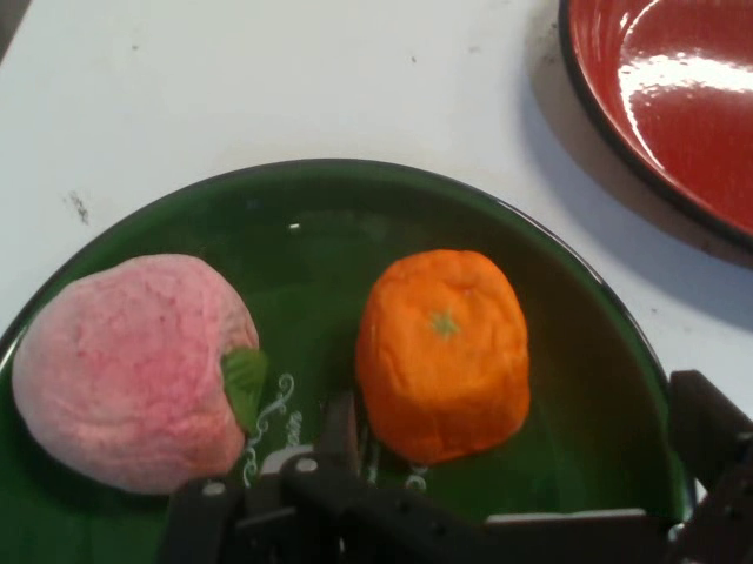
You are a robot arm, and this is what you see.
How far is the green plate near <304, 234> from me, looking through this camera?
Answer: 10.8 inches
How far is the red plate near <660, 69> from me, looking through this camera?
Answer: 13.0 inches
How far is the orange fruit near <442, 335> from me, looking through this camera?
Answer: 8.4 inches
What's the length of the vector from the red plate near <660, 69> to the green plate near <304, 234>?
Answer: 7.3 inches
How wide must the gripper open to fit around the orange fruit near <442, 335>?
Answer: 2.2 inches
